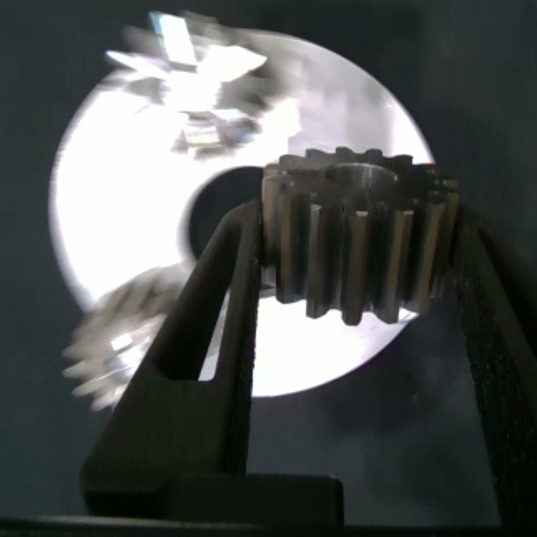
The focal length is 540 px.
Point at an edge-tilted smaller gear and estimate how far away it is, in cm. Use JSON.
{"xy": [359, 210], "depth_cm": 10.4}
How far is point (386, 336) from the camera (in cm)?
21.0
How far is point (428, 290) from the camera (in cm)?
11.4
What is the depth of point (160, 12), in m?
0.17
